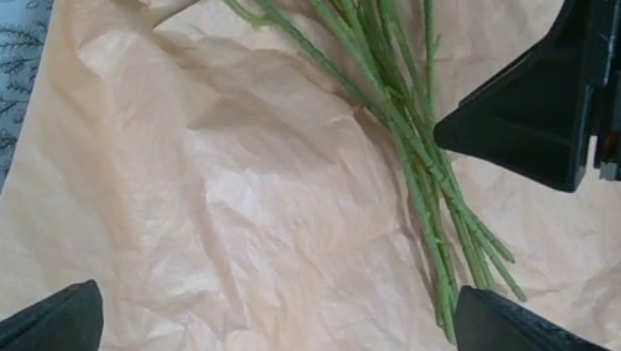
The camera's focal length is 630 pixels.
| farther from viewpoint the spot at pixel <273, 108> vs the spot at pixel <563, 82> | The spot at pixel <273, 108>. |
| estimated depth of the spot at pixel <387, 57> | 15.2 in. |
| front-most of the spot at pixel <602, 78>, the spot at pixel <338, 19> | The spot at pixel <602, 78>. |
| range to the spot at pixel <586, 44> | 10.1 in. |
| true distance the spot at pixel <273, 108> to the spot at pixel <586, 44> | 6.9 in. |
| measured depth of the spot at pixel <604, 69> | 10.1 in. |
